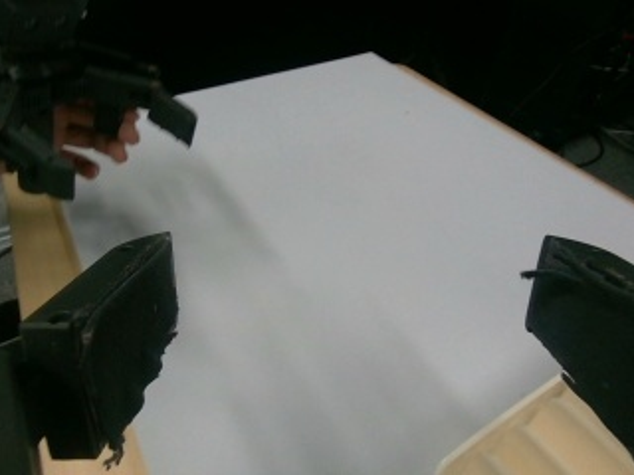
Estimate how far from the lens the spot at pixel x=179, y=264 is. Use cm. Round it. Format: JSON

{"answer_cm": 36}

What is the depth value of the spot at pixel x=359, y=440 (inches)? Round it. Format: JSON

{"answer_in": 10}

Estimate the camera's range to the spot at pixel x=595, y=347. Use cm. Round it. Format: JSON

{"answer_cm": 8}

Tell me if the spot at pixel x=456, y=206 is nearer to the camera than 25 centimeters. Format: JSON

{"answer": false}

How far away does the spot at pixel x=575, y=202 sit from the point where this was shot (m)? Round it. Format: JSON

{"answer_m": 0.45}

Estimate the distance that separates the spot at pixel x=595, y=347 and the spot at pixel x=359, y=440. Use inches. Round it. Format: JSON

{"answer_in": 9}

